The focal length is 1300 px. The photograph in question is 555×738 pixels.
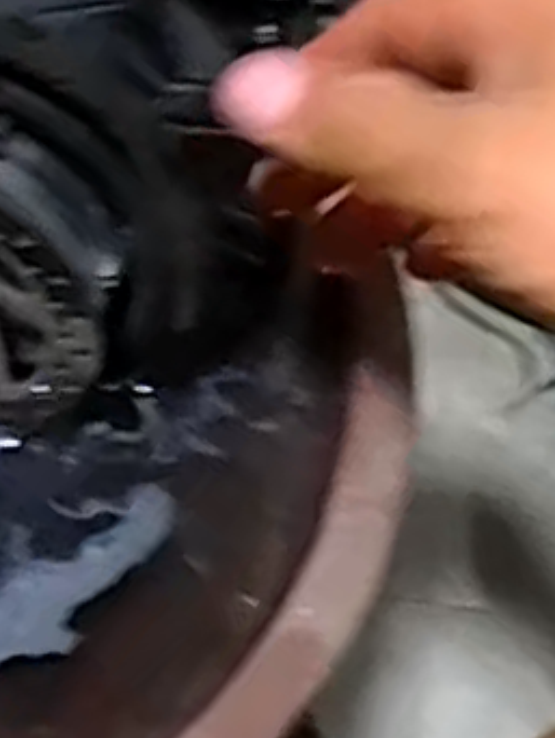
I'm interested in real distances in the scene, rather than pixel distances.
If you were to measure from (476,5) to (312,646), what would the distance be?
0.199 m

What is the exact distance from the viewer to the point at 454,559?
86.4 centimetres

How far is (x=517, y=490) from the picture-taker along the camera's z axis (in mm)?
882

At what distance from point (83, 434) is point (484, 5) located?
0.834ft

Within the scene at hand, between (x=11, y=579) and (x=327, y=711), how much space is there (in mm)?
405

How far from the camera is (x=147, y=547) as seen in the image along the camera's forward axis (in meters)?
0.472

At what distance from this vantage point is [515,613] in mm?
849

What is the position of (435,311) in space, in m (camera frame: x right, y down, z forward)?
(0.112, -0.042, 0.944)

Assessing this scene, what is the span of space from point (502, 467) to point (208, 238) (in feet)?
1.592

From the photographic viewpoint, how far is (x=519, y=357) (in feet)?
3.064

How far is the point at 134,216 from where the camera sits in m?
0.438

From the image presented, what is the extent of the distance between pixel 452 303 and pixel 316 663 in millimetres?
576

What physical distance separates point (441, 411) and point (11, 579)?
1.603 feet

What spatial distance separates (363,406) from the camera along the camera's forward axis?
442 millimetres

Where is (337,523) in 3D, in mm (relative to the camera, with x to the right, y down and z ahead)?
(19, 48, 422)

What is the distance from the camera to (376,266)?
18.48 inches

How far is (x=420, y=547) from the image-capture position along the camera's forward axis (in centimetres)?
86.6

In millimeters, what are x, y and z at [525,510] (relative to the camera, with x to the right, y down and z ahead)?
(161, 91, 877)
